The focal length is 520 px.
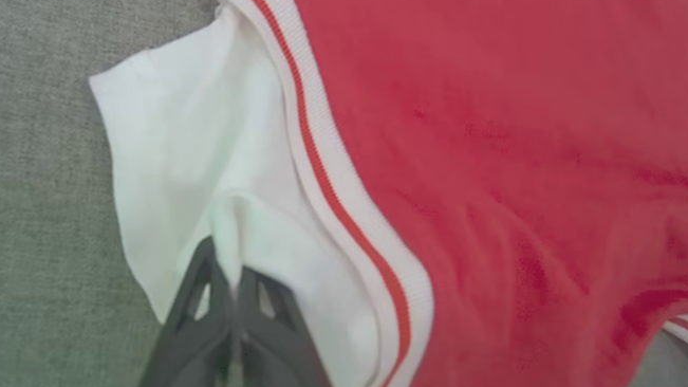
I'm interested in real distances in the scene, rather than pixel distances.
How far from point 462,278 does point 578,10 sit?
0.420 ft

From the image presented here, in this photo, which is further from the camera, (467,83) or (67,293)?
(467,83)

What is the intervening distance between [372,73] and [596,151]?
0.319 ft

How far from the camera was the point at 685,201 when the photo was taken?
0.749 feet

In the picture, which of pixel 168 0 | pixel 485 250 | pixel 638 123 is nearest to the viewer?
pixel 168 0

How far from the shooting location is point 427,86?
0.175 m

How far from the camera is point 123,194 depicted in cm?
12.2

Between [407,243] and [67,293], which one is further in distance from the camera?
[407,243]

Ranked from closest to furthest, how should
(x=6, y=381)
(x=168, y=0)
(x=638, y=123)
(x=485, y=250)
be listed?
(x=6, y=381) < (x=168, y=0) < (x=485, y=250) < (x=638, y=123)

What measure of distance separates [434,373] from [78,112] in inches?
4.74

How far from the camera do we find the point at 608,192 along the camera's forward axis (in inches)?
8.28

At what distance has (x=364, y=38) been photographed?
163mm

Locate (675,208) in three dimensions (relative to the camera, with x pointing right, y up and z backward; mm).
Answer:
(125, -5, -222)

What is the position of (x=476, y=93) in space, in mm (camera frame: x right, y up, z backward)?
(44, 34, -183)

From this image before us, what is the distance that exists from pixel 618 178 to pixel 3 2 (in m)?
0.216

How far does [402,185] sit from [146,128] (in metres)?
0.079

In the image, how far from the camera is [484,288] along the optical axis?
167 mm

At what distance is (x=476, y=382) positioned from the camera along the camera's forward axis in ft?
0.537

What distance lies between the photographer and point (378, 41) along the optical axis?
0.545 ft

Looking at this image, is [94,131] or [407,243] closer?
[94,131]

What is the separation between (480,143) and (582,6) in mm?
86

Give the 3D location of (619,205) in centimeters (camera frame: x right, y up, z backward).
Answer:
(10.0, -0.4, -21.1)

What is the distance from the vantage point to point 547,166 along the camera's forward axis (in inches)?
7.86
